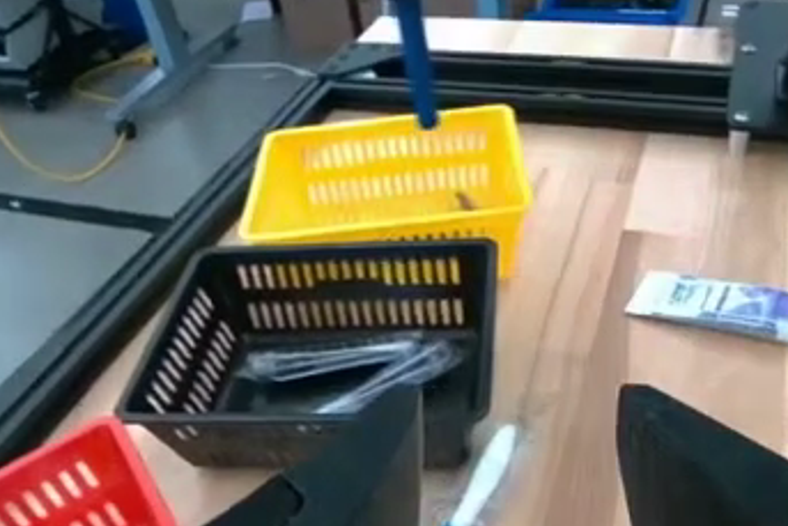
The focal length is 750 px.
To get the black basket near (263, 297) centred in the shot as soon as possible, should the camera turn right or left?
Answer:
left
If you stood in front of the camera, facing it, which way, left or right, would you turn your head to look straight at the tube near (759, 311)?
Answer:
left
Would a small pan to the right move the tube closer to the edge of the picture?
Answer:
no
